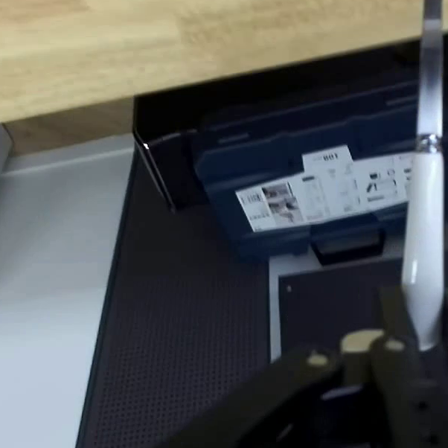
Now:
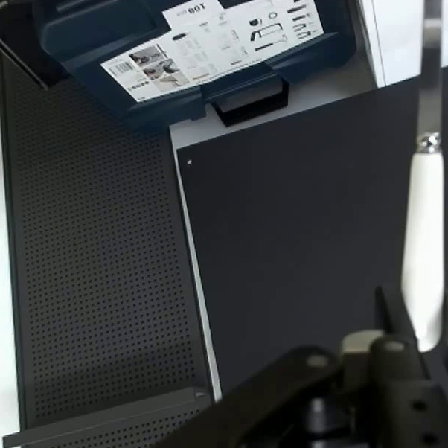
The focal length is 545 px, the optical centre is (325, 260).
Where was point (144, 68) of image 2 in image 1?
[269, 202]
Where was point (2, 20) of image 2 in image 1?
[163, 149]
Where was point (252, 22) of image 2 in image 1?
[372, 176]
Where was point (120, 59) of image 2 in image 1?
[253, 191]
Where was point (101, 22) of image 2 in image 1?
[250, 156]
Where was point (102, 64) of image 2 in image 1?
[237, 192]
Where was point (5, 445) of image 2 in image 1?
out of view
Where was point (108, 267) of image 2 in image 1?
[188, 381]
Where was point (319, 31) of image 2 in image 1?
hidden
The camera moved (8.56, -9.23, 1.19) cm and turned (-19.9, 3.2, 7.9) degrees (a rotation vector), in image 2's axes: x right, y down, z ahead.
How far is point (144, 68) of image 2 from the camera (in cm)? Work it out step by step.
In image 1: (269, 202)
Lens distortion: small
Without the rotation = (269, 202) rotated by (19.9, -3.2, -7.9) degrees = (208, 6)
Disparity in x = 208 - 144 = 64 px
Pixels from centre = 208 - 325 = -117 px
Depth = (focal length * move right - pixels from centre * move ahead) / disparity = (545 * 8.56 - (-117) * 1.19) / 64 = (4665.2 - (-139.23)) / 64 = 4804.43 / 64 = 75.1 cm
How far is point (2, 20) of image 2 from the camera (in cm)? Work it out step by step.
In image 1: (163, 149)
Lens distortion: small
Without the rotation = (163, 149) rotated by (19.9, -3.2, -7.9) degrees = (73, -46)
Disparity in x = 73 - 2 = 71 px
Pixels from centre = 73 - 325 = -252 px
Depth = (focal length * move right - pixels from centre * move ahead) / disparity = (545 * 8.56 - (-252) * 1.19) / 71 = (4665.2 - (-299.88)) / 71 = 4965.08 / 71 = 69.9 cm
